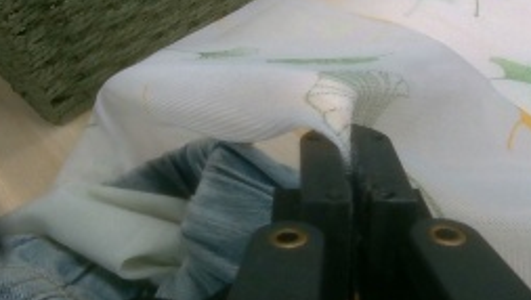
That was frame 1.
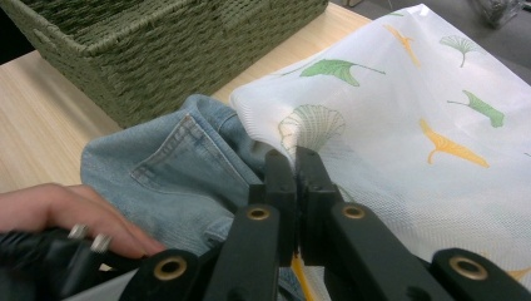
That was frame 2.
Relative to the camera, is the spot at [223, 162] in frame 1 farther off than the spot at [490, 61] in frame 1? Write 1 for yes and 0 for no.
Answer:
0
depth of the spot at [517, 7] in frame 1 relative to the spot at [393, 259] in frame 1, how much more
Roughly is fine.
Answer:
279 millimetres
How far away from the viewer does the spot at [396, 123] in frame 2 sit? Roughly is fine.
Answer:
229 millimetres
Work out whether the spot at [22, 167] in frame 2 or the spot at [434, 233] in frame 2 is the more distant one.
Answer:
The spot at [22, 167] in frame 2
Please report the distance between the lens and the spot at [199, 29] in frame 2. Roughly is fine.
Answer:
282 millimetres
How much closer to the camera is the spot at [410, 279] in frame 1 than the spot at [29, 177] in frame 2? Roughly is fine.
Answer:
215 millimetres
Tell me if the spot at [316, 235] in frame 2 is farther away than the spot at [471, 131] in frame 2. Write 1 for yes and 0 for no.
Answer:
0
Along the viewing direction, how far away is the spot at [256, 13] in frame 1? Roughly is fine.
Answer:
347 millimetres
